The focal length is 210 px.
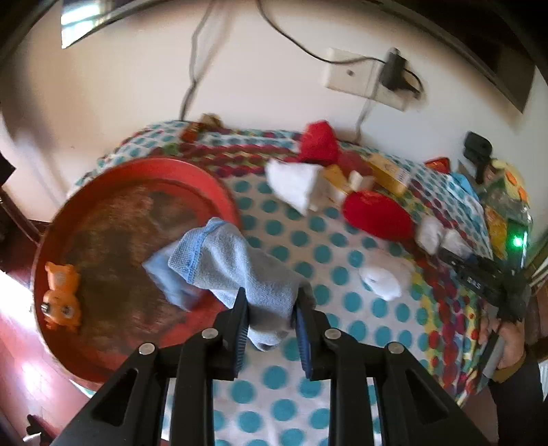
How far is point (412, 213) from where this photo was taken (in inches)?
11.89

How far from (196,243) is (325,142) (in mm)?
288

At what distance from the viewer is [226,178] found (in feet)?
1.019

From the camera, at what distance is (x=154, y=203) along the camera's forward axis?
27.3 centimetres

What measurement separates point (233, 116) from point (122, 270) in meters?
0.355

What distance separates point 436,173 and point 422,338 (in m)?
0.427

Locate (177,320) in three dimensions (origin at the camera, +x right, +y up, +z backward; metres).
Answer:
(-0.095, -0.085, -0.188)

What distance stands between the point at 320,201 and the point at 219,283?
19.2 cm

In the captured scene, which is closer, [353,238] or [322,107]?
[353,238]

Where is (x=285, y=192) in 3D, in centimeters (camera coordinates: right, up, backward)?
(1.9, 5.5, -25.9)

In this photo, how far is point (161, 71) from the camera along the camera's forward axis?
28.5 cm

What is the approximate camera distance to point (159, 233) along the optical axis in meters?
0.245

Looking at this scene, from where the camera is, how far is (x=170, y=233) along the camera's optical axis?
246mm

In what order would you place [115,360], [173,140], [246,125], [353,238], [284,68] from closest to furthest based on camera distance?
[115,360] → [353,238] → [284,68] → [173,140] → [246,125]

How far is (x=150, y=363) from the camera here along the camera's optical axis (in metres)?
0.054

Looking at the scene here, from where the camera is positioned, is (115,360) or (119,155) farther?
(119,155)

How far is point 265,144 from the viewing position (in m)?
0.371

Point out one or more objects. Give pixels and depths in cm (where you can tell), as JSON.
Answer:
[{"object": "round red tray", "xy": [65, 220]}, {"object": "light blue sock", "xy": [236, 267], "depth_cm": 11.5}, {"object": "orange toy", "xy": [63, 298]}, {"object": "white sock roll", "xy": [383, 277], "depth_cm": 19.3}]
